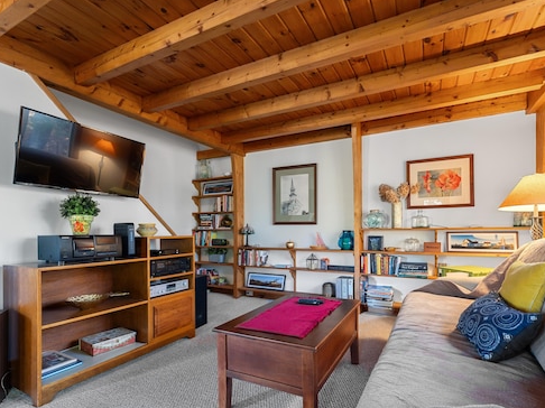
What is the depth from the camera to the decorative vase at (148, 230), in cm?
245.7
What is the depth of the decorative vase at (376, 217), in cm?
356.2
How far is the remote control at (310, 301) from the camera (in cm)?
208.4
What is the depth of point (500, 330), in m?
1.240
